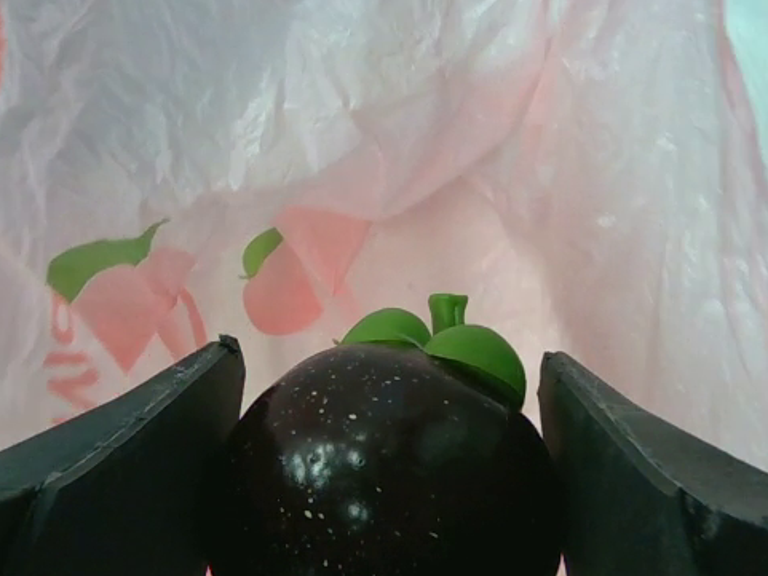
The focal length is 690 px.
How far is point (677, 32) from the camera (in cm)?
17.2
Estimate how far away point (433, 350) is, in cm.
12.5
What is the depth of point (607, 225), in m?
0.21
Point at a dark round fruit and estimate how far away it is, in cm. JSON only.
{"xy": [385, 508], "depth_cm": 10.0}
